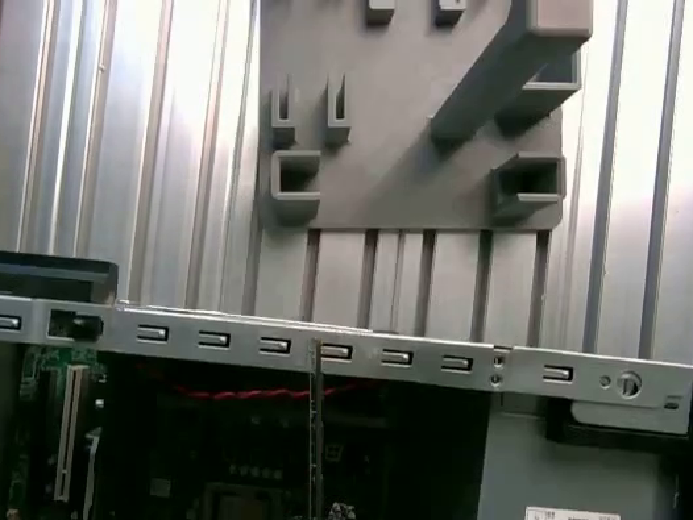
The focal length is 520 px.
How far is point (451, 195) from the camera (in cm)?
35.3
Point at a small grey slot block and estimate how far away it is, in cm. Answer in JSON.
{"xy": [527, 183], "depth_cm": 33.1}
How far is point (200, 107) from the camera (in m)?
0.358
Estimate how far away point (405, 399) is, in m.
0.345
